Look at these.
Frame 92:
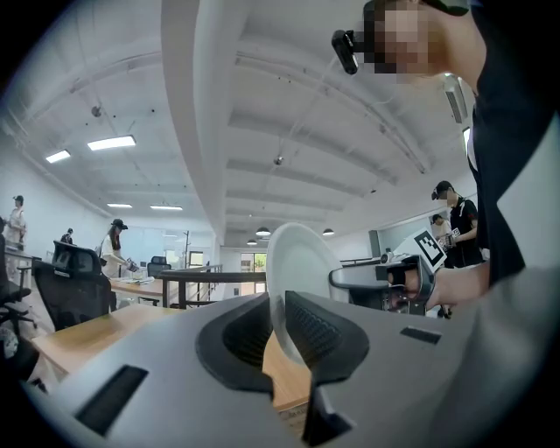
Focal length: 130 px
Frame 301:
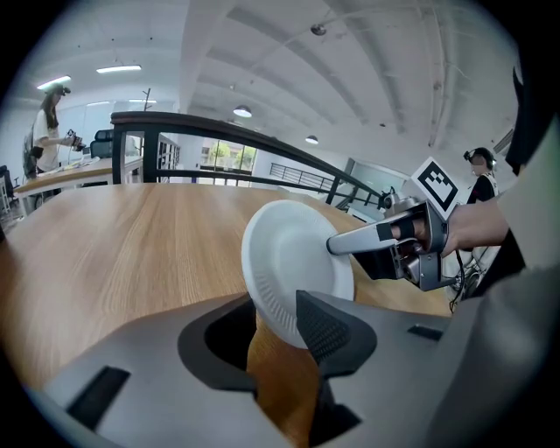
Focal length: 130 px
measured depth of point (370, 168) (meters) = 5.2
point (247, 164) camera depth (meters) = 6.4
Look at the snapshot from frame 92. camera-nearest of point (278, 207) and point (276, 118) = point (276, 118)
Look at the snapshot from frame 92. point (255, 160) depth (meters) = 3.5
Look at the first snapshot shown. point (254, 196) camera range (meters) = 5.1
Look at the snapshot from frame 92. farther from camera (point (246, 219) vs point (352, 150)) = point (246, 219)
